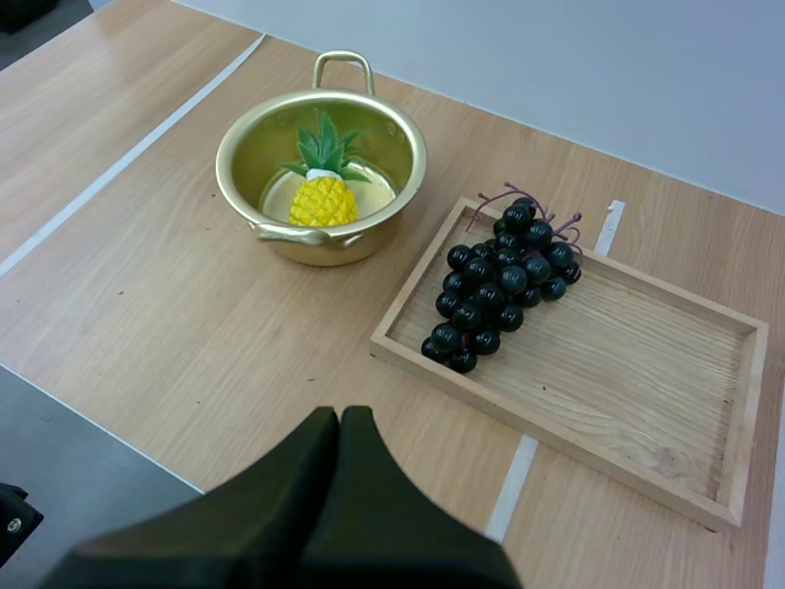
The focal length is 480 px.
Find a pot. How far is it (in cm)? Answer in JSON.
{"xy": [226, 165], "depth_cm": 37.3}
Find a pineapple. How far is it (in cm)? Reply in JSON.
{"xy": [324, 198], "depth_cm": 37.2}
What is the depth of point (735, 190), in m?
0.452
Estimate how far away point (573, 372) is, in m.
0.356
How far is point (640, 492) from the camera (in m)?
0.320
